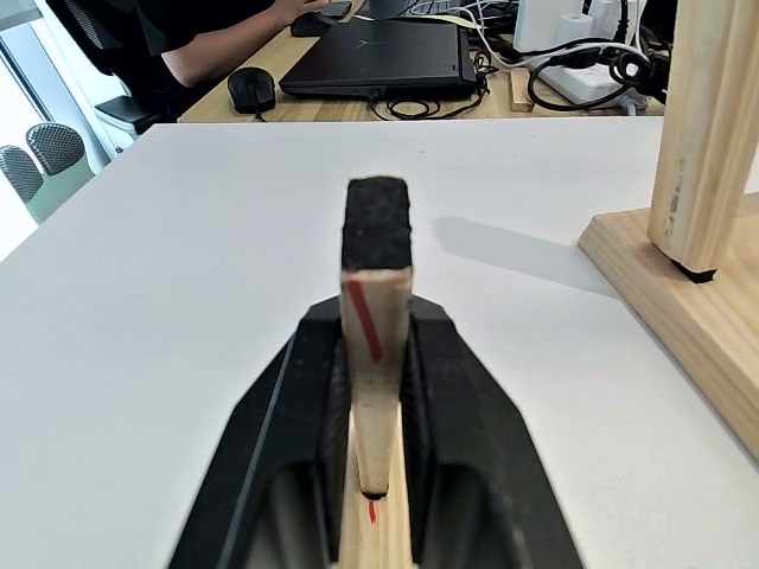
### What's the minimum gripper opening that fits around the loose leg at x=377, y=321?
13 millimetres

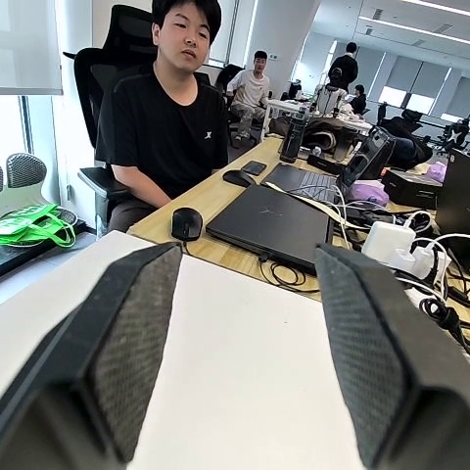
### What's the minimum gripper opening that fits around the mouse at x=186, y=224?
57 millimetres

